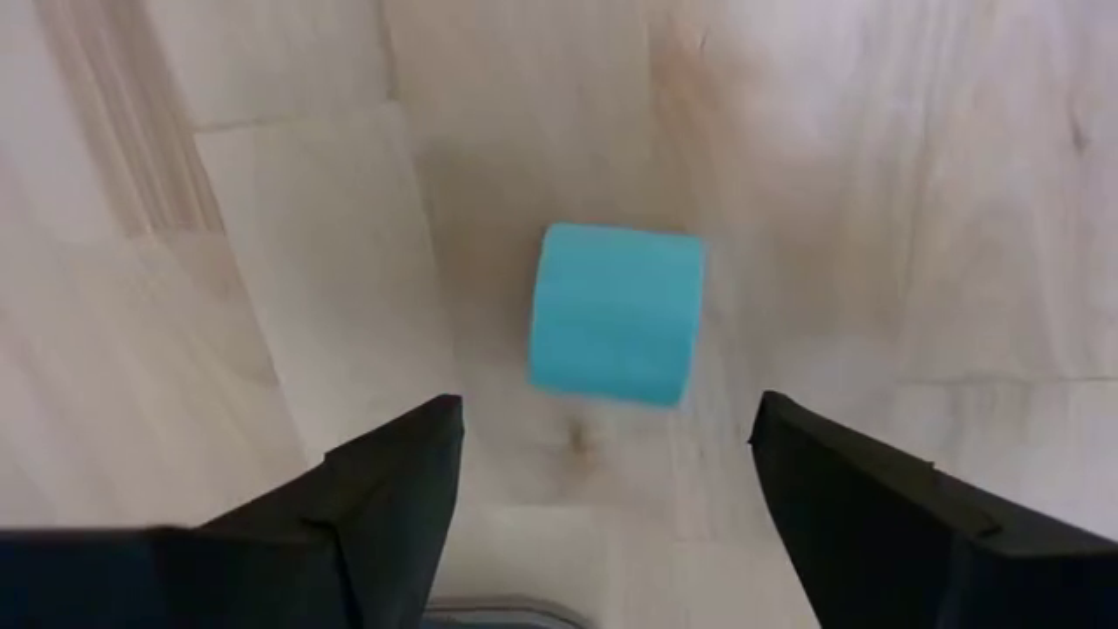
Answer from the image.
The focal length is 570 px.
For the cyan half-round block @ column 619, row 278, the width is 2.9 cm.
